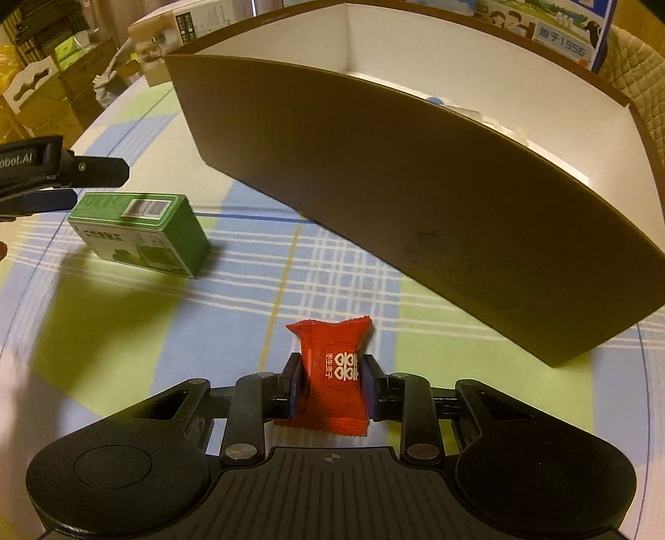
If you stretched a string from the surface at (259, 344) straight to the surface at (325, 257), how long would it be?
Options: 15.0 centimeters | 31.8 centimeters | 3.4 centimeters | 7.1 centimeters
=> 7.1 centimeters
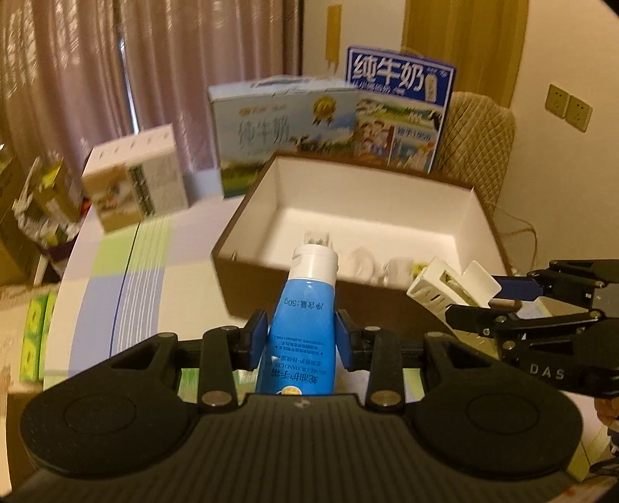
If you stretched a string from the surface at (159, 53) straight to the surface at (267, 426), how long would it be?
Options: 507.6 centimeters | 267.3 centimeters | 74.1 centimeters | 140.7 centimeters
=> 140.7 centimeters
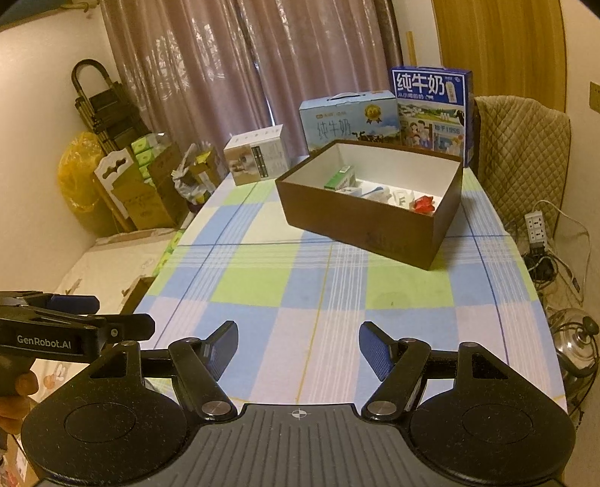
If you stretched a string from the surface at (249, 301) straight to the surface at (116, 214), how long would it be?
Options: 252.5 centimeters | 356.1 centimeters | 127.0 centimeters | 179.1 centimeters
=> 127.0 centimeters
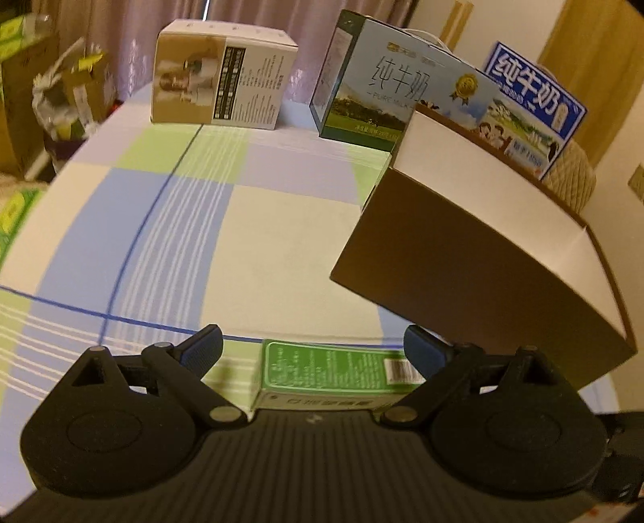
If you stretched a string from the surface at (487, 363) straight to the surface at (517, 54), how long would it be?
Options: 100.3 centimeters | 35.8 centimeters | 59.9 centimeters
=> 59.9 centimeters
